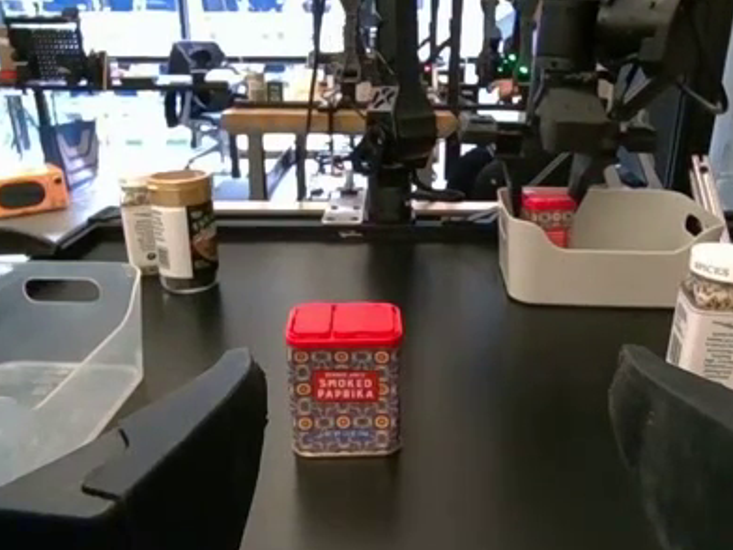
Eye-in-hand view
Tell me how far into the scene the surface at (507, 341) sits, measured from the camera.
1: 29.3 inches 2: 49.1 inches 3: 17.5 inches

3: 17.5 inches

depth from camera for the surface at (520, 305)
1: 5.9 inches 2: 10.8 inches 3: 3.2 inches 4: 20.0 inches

4: 20.0 inches

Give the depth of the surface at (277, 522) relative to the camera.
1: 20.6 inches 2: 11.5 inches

2: 11.5 inches

